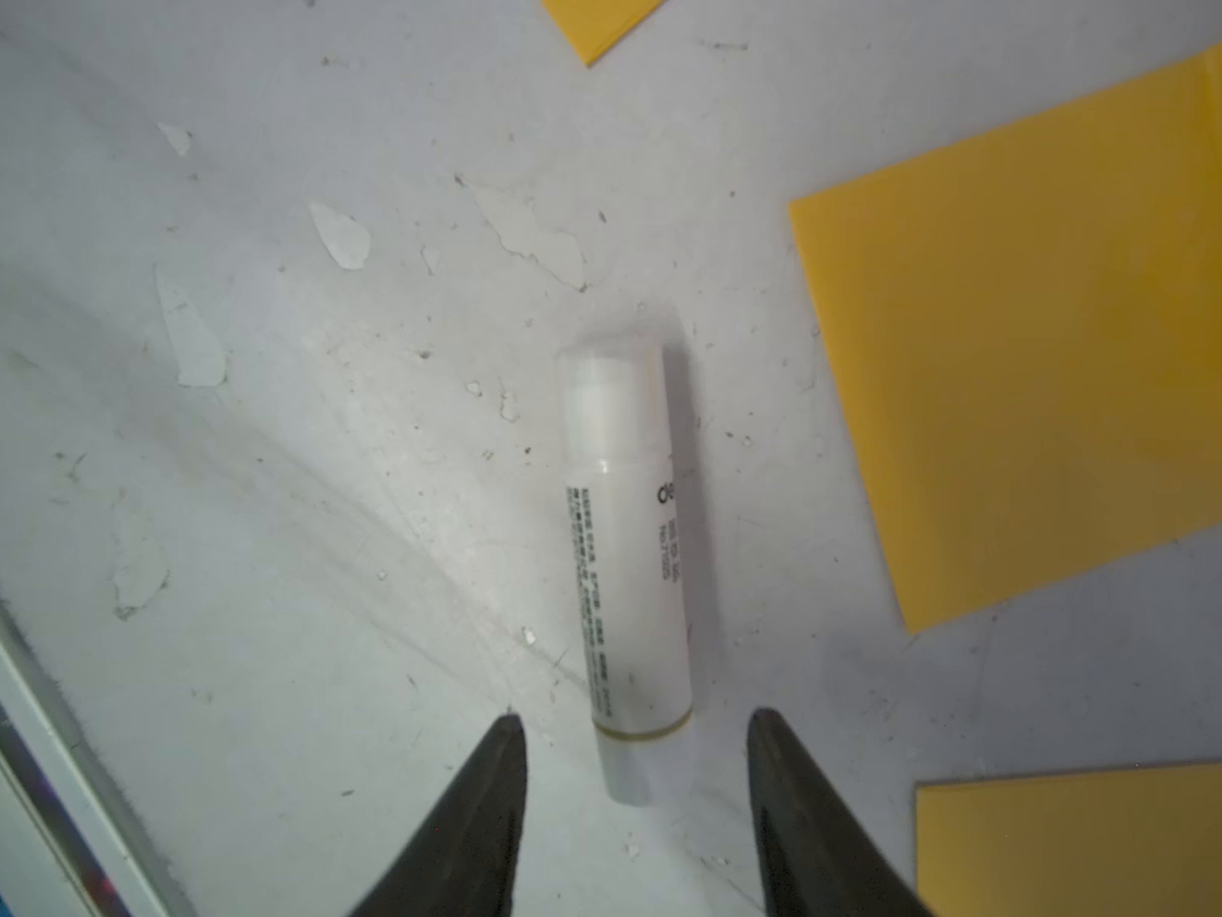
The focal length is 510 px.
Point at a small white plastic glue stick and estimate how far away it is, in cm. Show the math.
Location: (625, 556)
Opposite edges: (577, 575), (680, 567)
Apparent span = √((680 − 577)² + (575 − 567)²) = 103 px
Real span ≈ 2.4 cm
Depth = focal length × real span ÷ apparent span = 510 × 2.4 ÷ 103 = 11.9 cm
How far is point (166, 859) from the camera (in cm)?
14.3
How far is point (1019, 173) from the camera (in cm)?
12.9
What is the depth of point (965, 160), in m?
0.13
